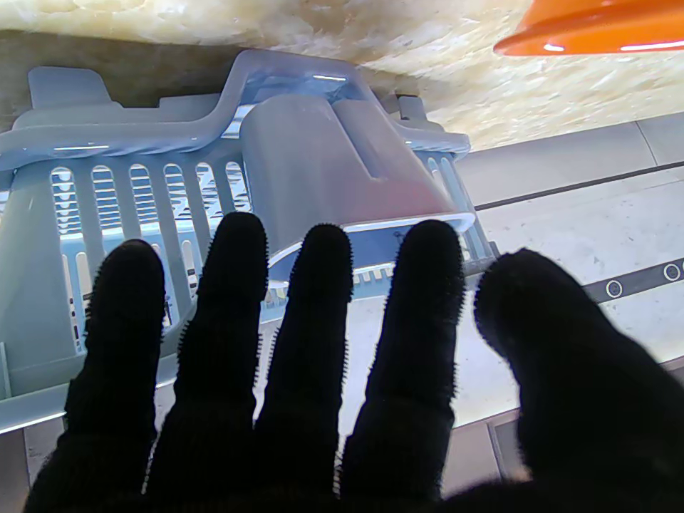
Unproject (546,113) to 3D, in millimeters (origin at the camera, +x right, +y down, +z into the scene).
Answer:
(280, -199, 589)

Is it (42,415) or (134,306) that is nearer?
(134,306)

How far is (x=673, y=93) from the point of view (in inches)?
26.26

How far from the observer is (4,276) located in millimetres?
167

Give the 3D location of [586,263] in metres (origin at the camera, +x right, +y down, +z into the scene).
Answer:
(0.422, 0.012, 0.755)

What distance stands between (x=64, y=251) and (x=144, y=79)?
137mm

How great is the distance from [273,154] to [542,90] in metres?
0.413

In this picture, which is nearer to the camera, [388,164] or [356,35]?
[388,164]

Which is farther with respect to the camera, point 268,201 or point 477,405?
point 477,405

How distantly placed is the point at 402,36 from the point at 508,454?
0.643 meters

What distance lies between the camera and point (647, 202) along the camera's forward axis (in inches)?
32.11

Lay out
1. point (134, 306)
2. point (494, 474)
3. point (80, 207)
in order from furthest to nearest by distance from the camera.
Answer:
point (494, 474)
point (80, 207)
point (134, 306)

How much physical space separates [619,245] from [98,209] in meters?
0.858

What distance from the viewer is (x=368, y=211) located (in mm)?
202

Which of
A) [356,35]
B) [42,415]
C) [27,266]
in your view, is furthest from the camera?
[356,35]

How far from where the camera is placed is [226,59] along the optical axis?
0.849 ft

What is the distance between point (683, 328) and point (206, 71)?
917mm

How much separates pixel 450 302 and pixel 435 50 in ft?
0.971

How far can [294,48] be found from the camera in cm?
27.0

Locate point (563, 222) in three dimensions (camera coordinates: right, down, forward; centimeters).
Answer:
(38.6, -6.0, 75.4)

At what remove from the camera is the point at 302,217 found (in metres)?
0.195

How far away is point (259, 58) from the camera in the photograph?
0.258 metres

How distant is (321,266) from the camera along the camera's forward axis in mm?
107
